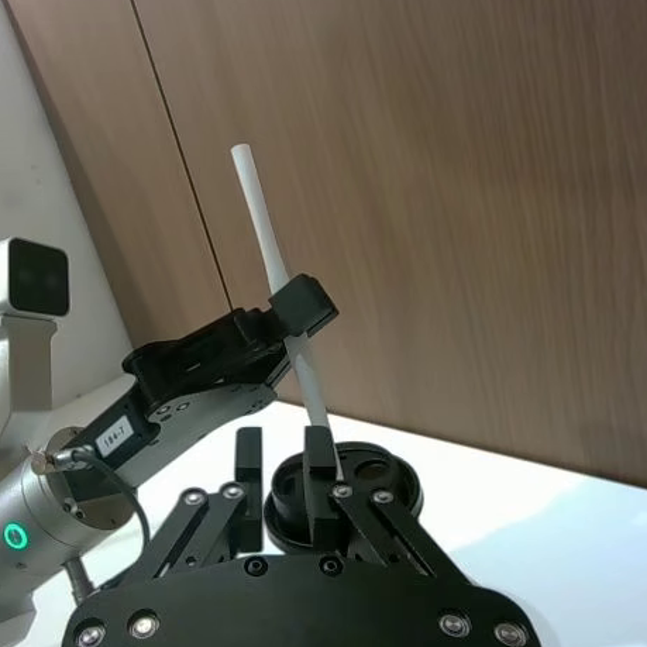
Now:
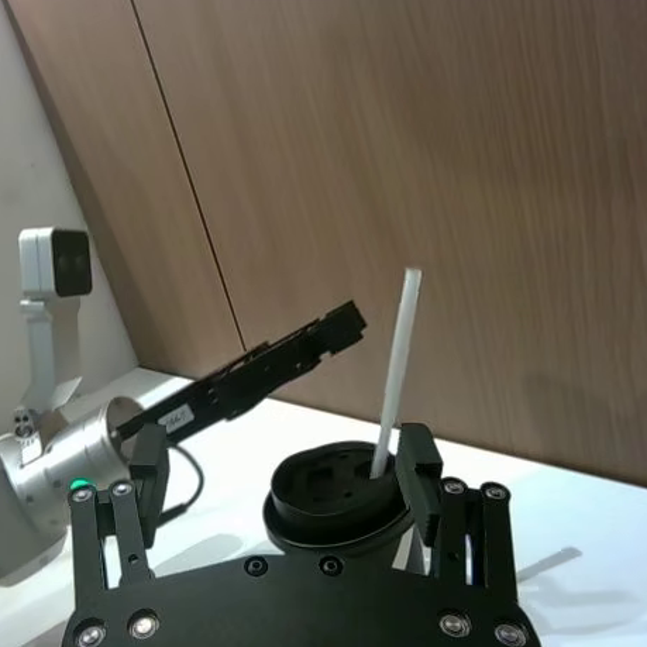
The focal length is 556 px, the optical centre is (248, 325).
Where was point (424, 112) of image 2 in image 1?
[424, 112]
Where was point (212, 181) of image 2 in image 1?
[212, 182]
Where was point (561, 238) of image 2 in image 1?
[561, 238]
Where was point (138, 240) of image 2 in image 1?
[139, 241]
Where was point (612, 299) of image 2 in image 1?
[612, 299]
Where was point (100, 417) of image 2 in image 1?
moved
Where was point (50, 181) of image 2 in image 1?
[50, 182]
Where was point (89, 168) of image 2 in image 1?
[89, 170]
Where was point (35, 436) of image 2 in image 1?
moved
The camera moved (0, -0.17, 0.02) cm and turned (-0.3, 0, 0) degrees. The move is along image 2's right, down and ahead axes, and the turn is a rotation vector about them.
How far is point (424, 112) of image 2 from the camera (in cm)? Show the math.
Same point in image 1: (424, 112)
Lens distortion: small
Without the rotation = (424, 112) rotated by (0.3, 0, 0) degrees = (424, 109)
Parallax in y = 109 - 112 = -3 px, too small to triangulate
Depth: about 38.1 cm
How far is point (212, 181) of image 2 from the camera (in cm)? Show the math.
Same point in image 1: (212, 182)
Lens distortion: small
Without the rotation = (212, 182) rotated by (0.3, 0, 0) degrees = (212, 179)
Parallax in y = 179 - 181 = -2 px, too small to triangulate
Depth: about 60.4 cm
